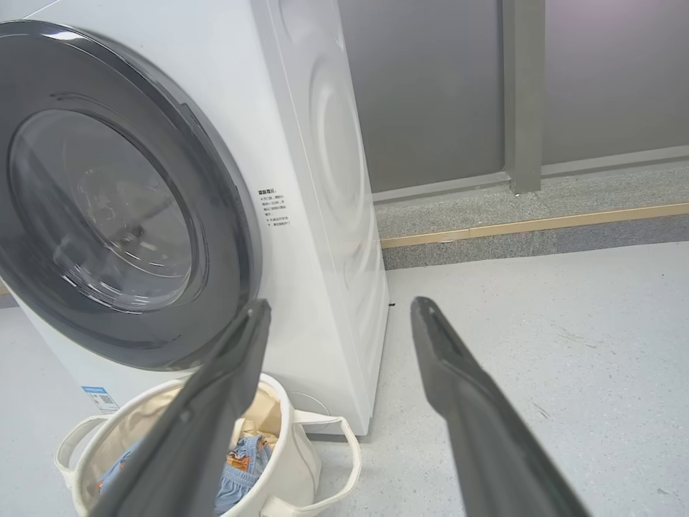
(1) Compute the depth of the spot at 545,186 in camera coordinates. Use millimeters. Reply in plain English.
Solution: Looks like 1246 mm.
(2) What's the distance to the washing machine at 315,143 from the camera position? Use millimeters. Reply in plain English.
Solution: I'd estimate 488 mm.
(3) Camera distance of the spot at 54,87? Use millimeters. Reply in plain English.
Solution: The spot at 54,87 sits about 397 mm away.
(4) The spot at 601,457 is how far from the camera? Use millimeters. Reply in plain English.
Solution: About 531 mm from the camera.
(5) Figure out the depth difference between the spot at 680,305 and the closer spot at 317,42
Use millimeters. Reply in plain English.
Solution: 226 mm behind.
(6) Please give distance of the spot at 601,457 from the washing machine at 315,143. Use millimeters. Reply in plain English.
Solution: Around 637 mm.
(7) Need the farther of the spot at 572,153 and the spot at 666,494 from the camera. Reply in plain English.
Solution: The spot at 572,153 is the farther one.
